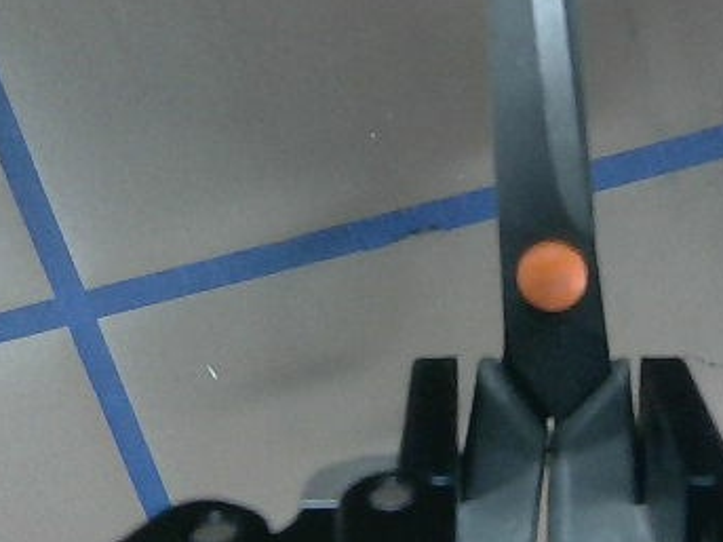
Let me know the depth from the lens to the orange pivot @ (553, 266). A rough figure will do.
14 cm
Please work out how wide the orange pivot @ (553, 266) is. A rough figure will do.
1 cm
